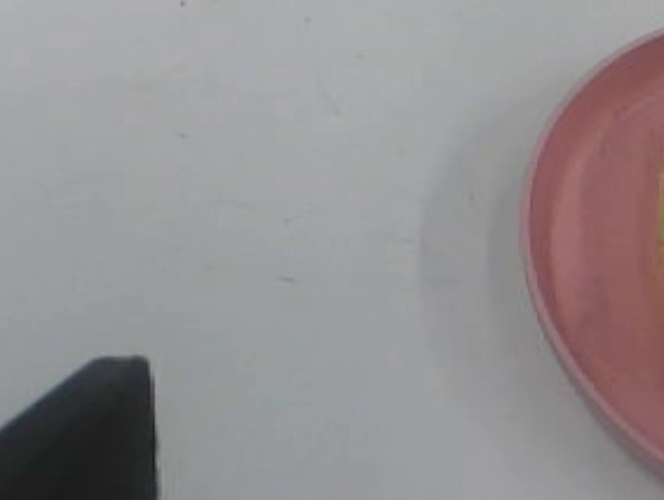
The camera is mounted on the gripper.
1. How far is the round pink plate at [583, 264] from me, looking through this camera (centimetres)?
41.6cm.
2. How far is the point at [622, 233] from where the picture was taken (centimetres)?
42.2cm.
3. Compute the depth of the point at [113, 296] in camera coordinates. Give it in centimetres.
43.2cm.
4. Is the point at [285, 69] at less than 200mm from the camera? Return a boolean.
False
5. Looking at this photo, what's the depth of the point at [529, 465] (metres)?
0.378m.
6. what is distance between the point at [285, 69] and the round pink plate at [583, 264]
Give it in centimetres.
15.4cm.
